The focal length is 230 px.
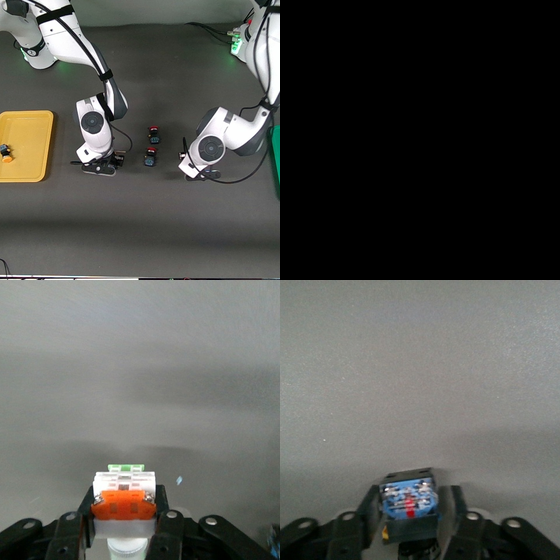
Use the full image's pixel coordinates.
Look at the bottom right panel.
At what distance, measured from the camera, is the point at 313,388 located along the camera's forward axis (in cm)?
16.9

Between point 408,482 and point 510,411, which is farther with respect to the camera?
point 510,411

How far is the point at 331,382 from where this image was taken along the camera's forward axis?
16.8cm

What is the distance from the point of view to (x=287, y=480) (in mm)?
171

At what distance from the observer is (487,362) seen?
6.44 inches

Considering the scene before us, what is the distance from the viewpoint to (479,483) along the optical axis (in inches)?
6.52

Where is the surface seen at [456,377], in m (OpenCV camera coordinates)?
(0.027, -0.031, 0.165)

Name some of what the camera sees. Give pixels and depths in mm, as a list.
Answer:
- dark-bodied button (409,504): 140 mm

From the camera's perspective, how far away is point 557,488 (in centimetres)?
16.3

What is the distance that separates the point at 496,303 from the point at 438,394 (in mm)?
79

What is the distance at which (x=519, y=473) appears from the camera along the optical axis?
0.539 ft

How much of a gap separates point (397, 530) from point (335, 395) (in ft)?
0.340

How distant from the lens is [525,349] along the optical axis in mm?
162

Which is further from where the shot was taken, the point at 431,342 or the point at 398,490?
the point at 431,342

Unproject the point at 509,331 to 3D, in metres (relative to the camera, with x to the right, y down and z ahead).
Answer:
(0.065, -0.065, 0.163)

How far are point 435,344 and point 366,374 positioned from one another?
5.5 cm

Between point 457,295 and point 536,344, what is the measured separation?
2.67 inches
